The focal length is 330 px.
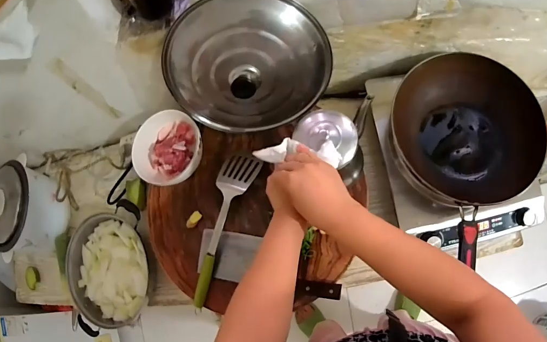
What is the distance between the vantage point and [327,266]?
0.590 meters

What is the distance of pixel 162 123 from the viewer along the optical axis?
69.3 centimetres

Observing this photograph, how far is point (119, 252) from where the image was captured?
70.4cm

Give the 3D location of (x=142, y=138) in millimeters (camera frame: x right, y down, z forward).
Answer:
(-282, -68, 673)

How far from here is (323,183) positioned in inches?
15.60

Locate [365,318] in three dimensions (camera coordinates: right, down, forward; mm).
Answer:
(348, 584, 1188)

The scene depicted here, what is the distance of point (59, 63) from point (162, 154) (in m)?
0.294

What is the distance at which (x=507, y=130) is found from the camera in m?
0.539

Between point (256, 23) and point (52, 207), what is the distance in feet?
2.307

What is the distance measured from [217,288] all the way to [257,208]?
18.0 cm

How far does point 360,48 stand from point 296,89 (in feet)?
0.535

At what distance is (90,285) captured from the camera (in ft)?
2.306

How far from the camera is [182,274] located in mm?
646

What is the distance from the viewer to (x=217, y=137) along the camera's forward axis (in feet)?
2.356

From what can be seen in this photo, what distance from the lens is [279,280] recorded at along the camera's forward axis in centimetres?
37.9

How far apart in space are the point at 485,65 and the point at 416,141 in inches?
9.13

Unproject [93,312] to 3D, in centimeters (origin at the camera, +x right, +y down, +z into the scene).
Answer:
(-46.5, 34.2, 69.5)
